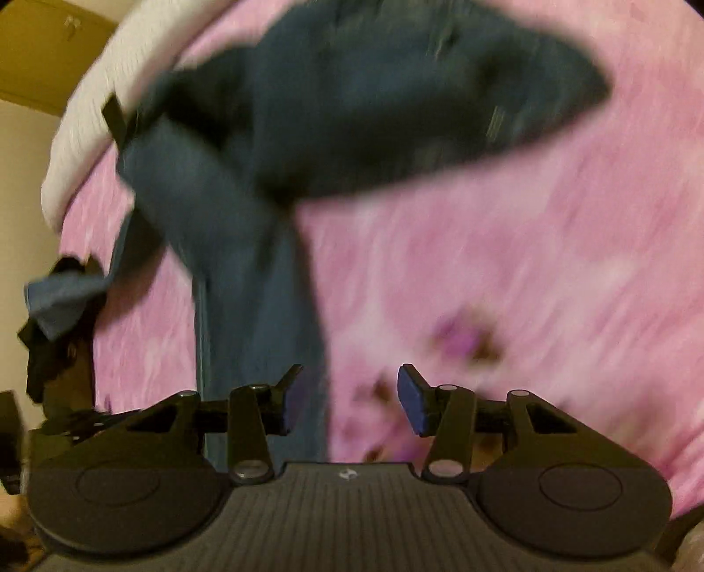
The distance between the lens and the spot at pixel (466, 133) is 20.9 cm.
Measured from the camera, the spot at pixel (261, 522) is 4.3 cm away.
In this image, the depth of the spot at pixel (375, 266) is roughly 24.7 cm.
The camera is separated from the spot at pixel (551, 438) by 6.2 cm.
The front-to-back separation from the spot at pixel (584, 357) back to the spot at pixel (82, 353) is 36.8 cm.
The depth of the spot at pixel (153, 415) is 7.8 cm.
The vector from the spot at pixel (261, 522) to the spot at pixel (466, 133) has a length of 25.2 cm.
The spot at pixel (153, 415) lies at a distance from the spot at pixel (551, 438) of about 10.4 cm.
